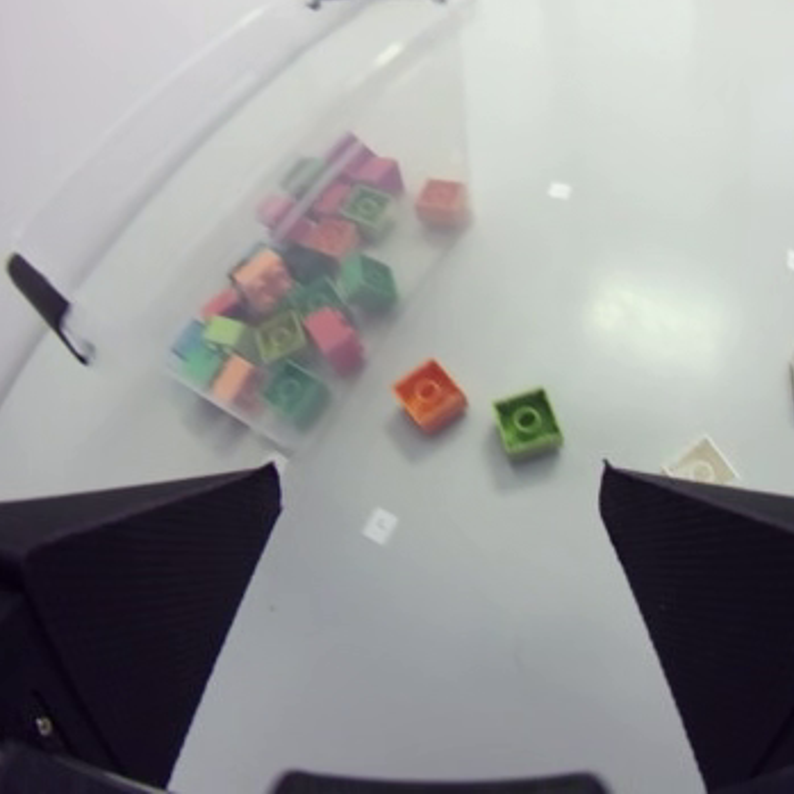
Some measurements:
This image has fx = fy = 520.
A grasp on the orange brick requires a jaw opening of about 35 mm.
